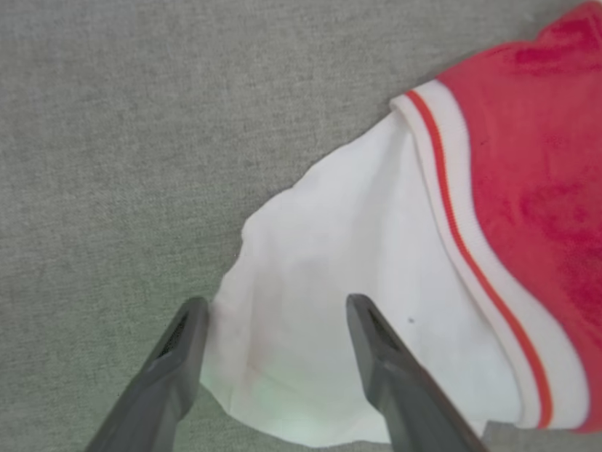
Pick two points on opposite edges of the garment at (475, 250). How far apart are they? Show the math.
Real size ~ 13.3 cm
Edge pixels: (471, 57), (479, 420)
Apparent size = sqrt((479 - 471)**2 + (420 - 57)**2) = 363 px
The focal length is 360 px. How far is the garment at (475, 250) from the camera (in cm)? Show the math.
Distance from the camera = focal length * real size / apparent size = 360 * 13.3 / 363 = 13.2 cm
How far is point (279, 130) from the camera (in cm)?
13.4
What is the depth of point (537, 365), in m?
0.12
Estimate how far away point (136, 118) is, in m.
0.13
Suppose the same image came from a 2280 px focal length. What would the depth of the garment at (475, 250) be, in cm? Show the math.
Distance from the camera = focal length * real size / apparent size = 2280 * 13.3 / 363 = 83.5 cm
